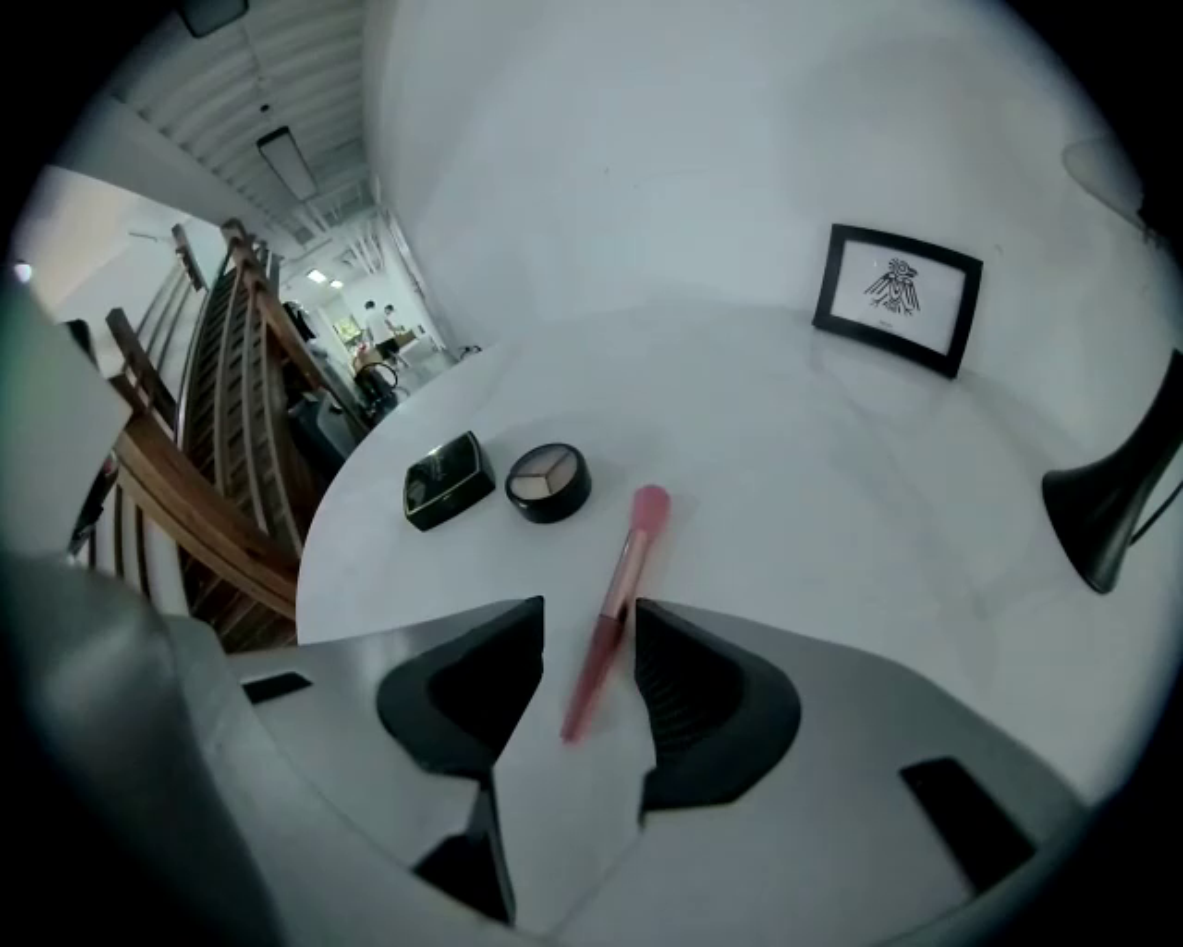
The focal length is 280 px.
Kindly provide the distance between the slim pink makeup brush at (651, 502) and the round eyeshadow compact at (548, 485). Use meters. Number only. 0.06
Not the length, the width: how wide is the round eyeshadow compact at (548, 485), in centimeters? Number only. 5
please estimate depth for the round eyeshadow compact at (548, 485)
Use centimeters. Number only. 15
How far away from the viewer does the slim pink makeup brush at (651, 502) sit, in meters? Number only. 0.14
